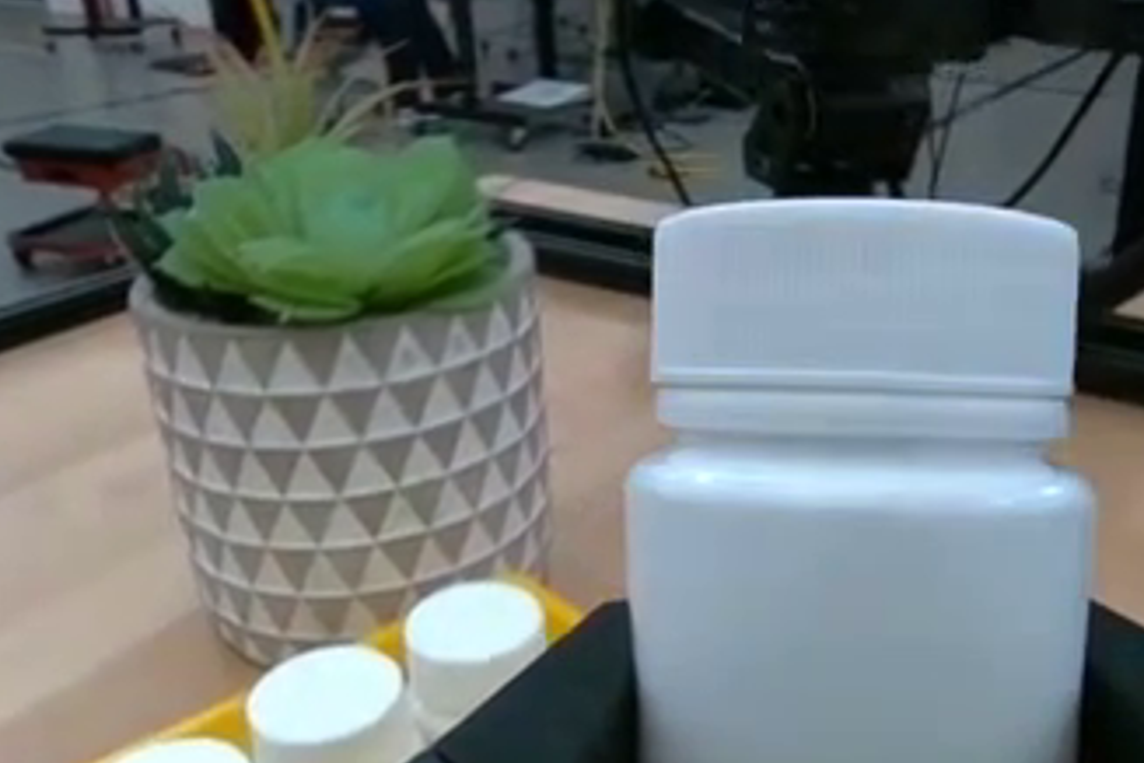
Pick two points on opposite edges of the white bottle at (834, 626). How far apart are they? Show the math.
Real size ≈ 3.4 cm
Opposite edges: (634, 626), (1082, 626)
Size in the image = 1082 - 634 = 448 px
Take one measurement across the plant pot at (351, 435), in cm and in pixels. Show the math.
Real size ≈ 11.8 cm
Opposite edges: (174, 475), (543, 433)
Size in the image = sqrt((543 - 174)^2 + (475 - 433)^2) = 371 px
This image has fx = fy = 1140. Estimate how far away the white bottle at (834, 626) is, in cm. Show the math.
Distance = focal length * real size / size in the image = 1140 * 3.4 / 448 = 8.7 cm
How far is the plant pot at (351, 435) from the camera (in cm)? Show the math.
Distance = focal length * real size / size in the image = 1140 * 11.8 / 371 = 36.3 cm
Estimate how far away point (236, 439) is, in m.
0.343
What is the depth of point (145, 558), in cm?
45.0
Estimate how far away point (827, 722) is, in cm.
8.1
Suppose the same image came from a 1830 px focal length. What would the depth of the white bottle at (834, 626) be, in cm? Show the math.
Distance = focal length * real size / size in the image = 1830 * 3.4 / 448 = 13.9 cm
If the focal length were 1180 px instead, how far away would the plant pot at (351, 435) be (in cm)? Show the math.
Distance = focal length * real size / size in the image = 1180 * 11.8 / 371 = 37.5 cm
